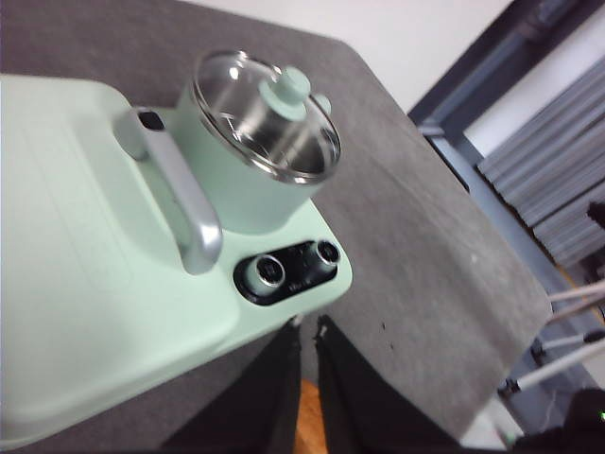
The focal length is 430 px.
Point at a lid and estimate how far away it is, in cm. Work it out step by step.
Pixel: (257, 106)
Opposite edges: (196, 74), (339, 154)
Size in pixels = sqrt((339 - 196)**2 + (154 - 74)**2) = 164 px
Real size ~ 15.3 cm
Distance from the camera = focal length * real size / size in pixels = 430 * 15.3 / 164 = 40.1 cm
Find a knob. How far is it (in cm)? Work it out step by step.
Pixel: (266, 274)
Opposite edges: (249, 290), (278, 260)
Size in pixels = sqrt((278 - 249)**2 + (290 - 260)**2) = 42 px
Real size ~ 3.7 cm
Distance from the camera = focal length * real size / size in pixels = 430 * 3.7 / 42 = 37.9 cm
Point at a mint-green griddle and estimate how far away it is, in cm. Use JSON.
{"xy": [106, 316], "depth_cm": 26.2}
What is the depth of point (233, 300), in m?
0.321
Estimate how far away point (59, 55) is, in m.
0.491
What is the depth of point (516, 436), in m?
0.555
